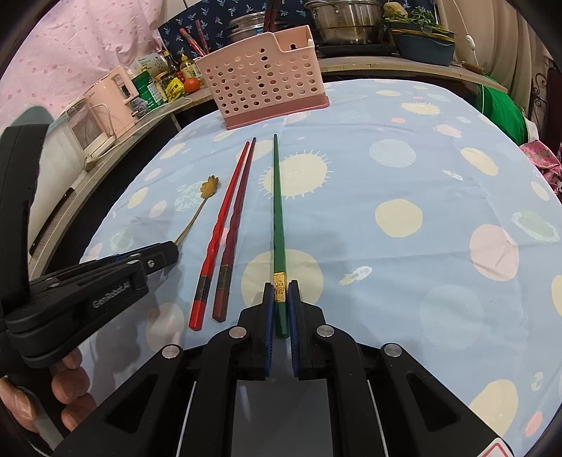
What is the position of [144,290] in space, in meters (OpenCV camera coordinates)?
(-0.078, 0.031, 0.102)

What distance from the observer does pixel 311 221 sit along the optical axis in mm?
157

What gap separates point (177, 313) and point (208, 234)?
0.238 ft

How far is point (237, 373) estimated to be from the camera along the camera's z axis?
6.2 centimetres

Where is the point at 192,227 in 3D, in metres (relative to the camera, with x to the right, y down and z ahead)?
(-0.085, -0.008, 0.194)

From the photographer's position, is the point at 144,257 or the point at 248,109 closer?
the point at 144,257

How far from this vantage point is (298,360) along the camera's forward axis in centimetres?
6.5

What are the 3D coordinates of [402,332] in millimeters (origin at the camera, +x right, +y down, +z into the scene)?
(62, 50, 93)

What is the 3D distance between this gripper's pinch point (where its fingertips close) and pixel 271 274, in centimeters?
1.7

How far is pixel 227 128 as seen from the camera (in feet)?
1.14

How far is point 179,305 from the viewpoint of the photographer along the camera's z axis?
14.3 cm

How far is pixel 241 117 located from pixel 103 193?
18.93 inches

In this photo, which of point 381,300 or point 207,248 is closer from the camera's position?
point 381,300

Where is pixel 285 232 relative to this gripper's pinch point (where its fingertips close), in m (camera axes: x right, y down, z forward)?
(0.001, -0.039, 0.028)

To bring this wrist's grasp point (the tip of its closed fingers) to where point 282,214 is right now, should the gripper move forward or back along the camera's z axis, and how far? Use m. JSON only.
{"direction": "forward", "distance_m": 0.040}

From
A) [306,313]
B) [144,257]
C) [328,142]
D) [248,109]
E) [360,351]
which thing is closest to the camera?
[360,351]

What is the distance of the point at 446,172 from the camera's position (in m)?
0.14

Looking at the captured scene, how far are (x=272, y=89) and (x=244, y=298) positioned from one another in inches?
11.85

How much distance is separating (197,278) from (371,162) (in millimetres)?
176

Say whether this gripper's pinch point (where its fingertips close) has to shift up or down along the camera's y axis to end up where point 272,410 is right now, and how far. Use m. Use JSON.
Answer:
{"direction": "down", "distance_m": 0.053}

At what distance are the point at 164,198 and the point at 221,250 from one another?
149 mm

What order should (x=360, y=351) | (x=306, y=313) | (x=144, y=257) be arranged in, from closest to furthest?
(x=360, y=351) < (x=306, y=313) < (x=144, y=257)

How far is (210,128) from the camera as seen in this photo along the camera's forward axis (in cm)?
38.8

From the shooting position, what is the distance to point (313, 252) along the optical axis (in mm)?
140

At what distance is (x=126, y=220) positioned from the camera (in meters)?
0.26

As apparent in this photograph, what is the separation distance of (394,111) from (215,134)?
0.29m

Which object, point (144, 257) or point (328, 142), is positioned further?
point (328, 142)
